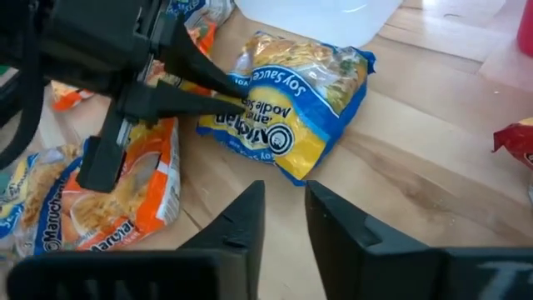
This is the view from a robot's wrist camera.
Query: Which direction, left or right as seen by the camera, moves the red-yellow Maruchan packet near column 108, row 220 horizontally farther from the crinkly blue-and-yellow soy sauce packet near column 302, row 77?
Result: left
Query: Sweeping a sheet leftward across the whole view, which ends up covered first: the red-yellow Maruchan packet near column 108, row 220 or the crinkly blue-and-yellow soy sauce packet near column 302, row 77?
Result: the crinkly blue-and-yellow soy sauce packet
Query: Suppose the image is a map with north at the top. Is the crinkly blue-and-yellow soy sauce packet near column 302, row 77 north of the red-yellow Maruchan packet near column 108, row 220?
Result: yes
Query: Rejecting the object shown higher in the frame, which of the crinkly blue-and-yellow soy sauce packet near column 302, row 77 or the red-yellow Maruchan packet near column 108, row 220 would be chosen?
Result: the red-yellow Maruchan packet
